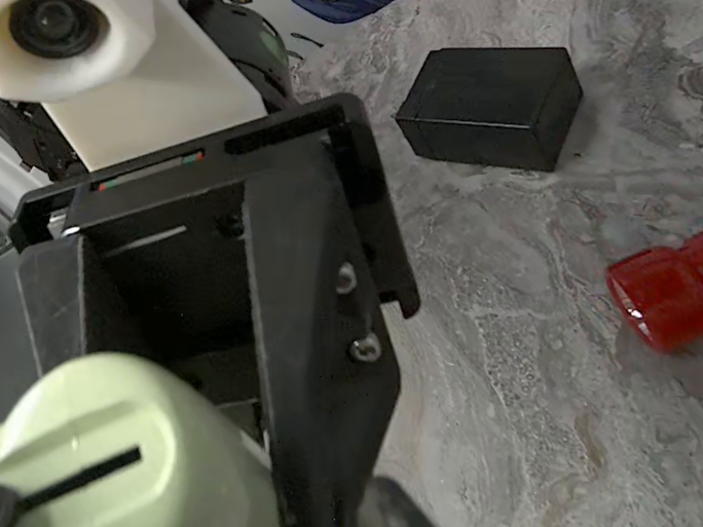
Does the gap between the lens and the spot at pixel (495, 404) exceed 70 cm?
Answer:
No.
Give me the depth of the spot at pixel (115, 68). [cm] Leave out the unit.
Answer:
12.7
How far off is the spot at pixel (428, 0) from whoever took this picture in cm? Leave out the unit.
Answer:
69.2
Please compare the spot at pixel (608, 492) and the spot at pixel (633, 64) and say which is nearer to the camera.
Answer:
spot at pixel (608, 492)
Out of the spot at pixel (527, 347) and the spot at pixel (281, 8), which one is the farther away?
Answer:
spot at pixel (281, 8)
